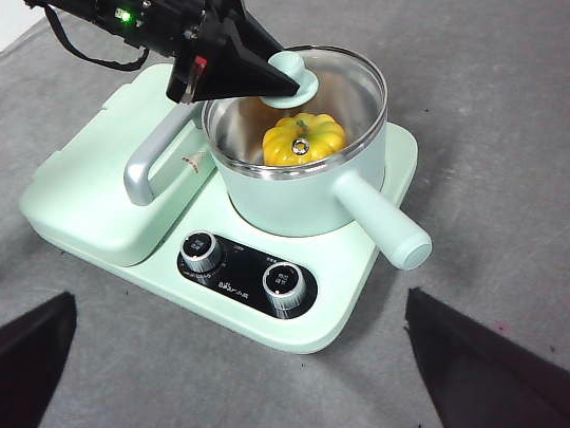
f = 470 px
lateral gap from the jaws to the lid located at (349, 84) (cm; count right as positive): +9.6
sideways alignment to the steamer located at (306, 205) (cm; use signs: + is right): +5.3
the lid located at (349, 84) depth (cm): 41.9
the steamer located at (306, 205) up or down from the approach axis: down
